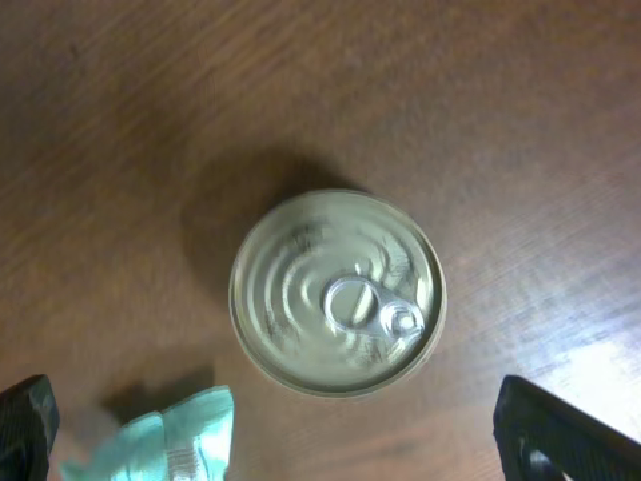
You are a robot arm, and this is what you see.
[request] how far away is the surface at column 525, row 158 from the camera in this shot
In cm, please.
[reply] 18 centimetres.
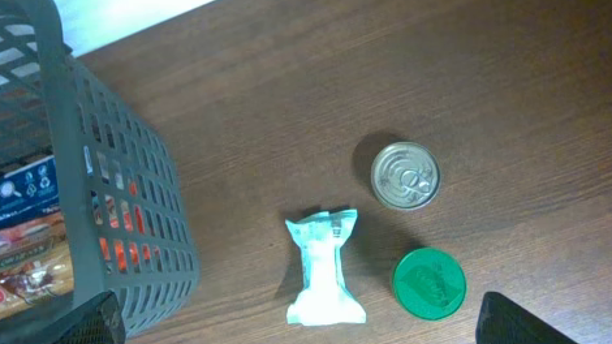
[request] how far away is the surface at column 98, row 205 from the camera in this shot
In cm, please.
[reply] 27 centimetres.
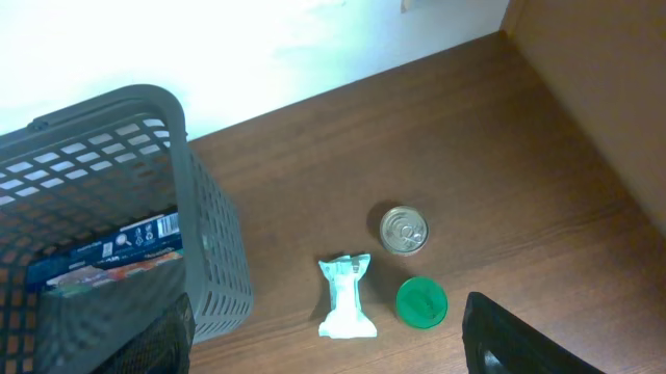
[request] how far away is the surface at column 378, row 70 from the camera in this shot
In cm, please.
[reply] 69 centimetres.
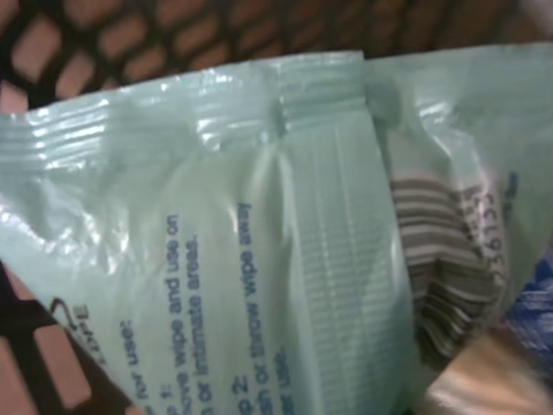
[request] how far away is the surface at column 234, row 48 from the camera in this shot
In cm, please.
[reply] 23 centimetres.
